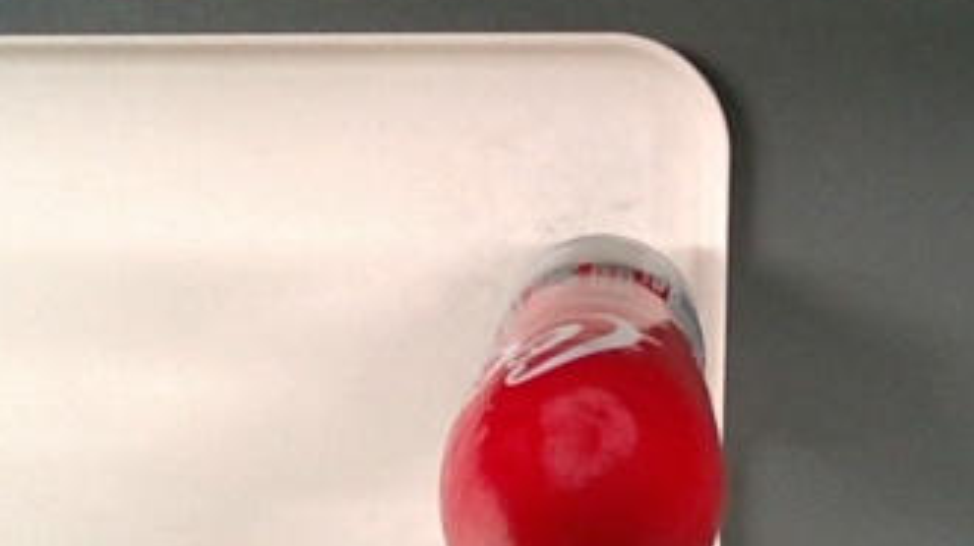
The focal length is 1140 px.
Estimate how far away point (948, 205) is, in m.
0.337
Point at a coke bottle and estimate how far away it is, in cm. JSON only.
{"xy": [585, 476], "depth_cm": 17.4}
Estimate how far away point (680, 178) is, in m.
0.343
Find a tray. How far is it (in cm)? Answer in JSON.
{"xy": [75, 346], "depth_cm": 37.5}
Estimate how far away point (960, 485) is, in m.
0.348
